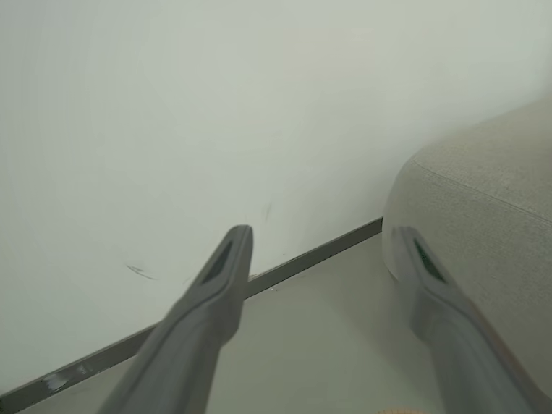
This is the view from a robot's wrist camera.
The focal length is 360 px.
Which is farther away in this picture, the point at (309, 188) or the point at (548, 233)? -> The point at (309, 188) is further.
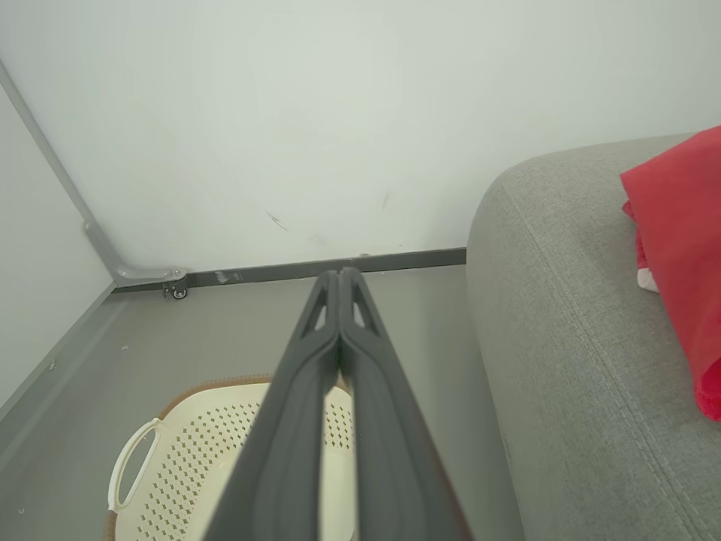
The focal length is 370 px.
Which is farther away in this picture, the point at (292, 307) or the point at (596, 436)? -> The point at (292, 307) is further.
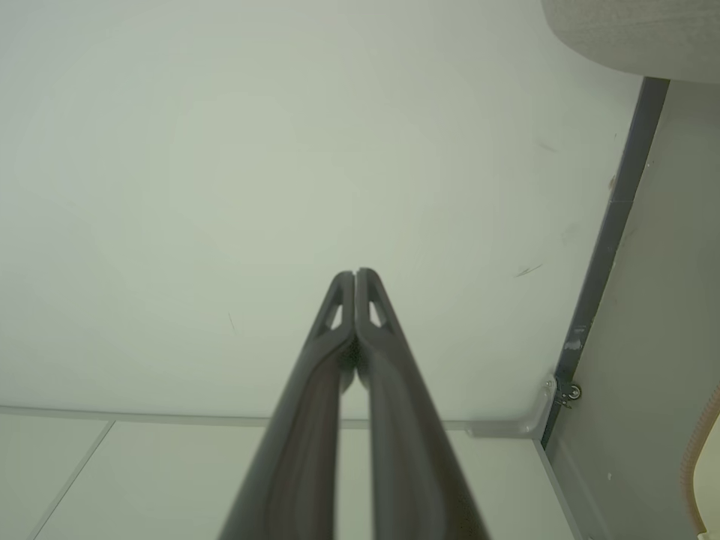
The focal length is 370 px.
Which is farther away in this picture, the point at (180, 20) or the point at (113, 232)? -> The point at (113, 232) is further.
